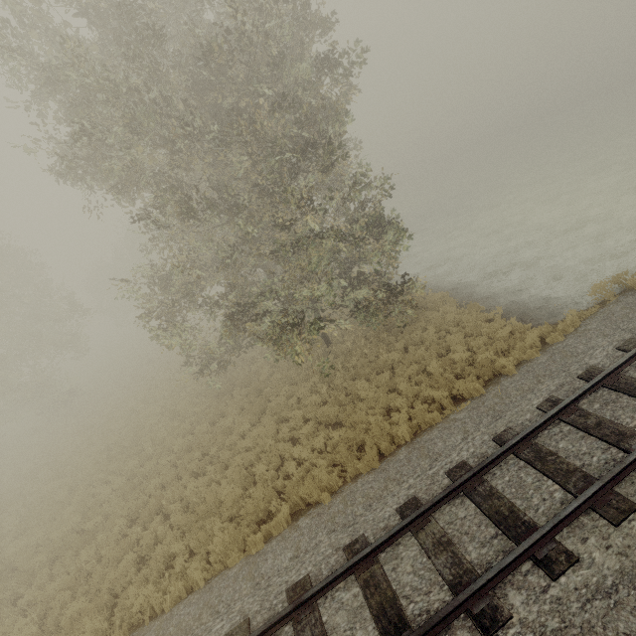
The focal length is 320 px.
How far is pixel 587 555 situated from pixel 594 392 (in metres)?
3.83

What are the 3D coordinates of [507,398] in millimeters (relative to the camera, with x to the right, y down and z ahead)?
(5088, 2177, 8547)

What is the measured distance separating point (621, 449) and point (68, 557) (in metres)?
16.4

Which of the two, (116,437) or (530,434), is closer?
(530,434)

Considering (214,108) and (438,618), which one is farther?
(214,108)

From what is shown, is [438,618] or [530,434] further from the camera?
[530,434]

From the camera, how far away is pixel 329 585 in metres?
6.23

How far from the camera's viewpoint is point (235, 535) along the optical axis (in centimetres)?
868

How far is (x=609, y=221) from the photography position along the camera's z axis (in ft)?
54.9

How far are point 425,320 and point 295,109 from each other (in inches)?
387

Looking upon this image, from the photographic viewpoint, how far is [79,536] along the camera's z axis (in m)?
11.3

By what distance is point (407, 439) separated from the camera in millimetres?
9070

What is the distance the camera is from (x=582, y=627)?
4.52 meters

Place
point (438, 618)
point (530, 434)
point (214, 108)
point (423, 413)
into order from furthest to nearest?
point (214, 108) > point (423, 413) > point (530, 434) > point (438, 618)

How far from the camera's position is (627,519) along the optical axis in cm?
524

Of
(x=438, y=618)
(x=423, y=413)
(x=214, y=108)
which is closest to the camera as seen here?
(x=438, y=618)

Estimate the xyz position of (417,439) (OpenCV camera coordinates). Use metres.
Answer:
(2.78, 3.39, 8.86)

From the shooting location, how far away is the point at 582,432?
22.2 feet

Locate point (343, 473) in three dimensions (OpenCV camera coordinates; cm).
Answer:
(74, 452, 923)

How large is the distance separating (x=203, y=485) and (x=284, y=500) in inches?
141

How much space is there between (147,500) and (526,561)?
41.7 ft
